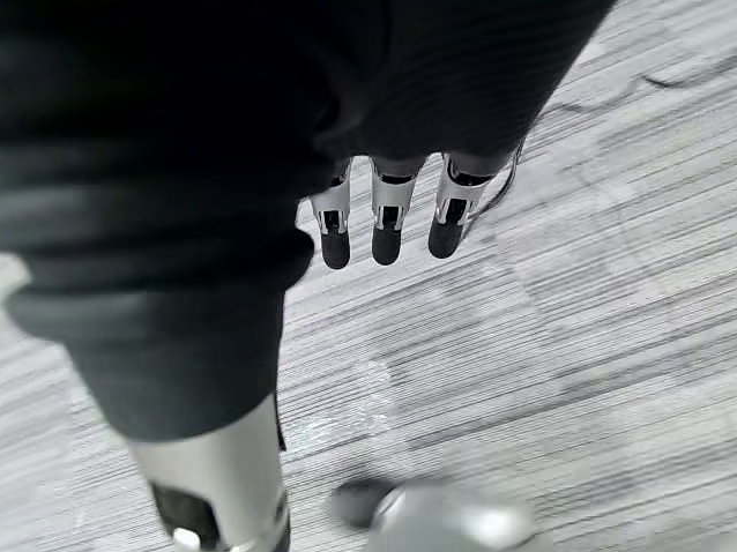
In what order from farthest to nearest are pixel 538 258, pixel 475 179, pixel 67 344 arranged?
pixel 538 258 > pixel 475 179 > pixel 67 344

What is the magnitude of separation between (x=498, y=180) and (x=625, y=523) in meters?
0.501

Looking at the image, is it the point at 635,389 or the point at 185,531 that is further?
the point at 635,389

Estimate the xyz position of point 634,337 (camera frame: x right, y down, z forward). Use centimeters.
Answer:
(35.6, 8.3, 47.4)

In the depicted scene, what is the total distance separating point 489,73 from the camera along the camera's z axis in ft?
0.215

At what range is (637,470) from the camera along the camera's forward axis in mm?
428

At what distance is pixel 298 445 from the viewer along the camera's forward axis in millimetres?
528

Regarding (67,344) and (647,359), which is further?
(647,359)

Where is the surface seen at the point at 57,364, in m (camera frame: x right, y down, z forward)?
(-0.647, 0.184, 0.695)

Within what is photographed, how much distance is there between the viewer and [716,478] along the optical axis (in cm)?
40.6

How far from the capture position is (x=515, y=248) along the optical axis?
0.548m

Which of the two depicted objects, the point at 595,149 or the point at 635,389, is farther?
the point at 595,149

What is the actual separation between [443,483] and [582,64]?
2.376 feet

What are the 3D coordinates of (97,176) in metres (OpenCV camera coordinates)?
(-0.030, -0.011, 0.038)

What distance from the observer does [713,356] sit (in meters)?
0.446

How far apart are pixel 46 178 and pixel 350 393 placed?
533mm

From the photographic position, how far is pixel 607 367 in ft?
1.543

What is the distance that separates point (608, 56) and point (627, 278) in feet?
1.330

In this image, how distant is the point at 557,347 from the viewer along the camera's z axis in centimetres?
49.1

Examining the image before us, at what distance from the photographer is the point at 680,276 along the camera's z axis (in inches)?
19.05

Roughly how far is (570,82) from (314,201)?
2.252 feet

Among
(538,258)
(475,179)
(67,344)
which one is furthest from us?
(538,258)

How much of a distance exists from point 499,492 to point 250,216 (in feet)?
1.735
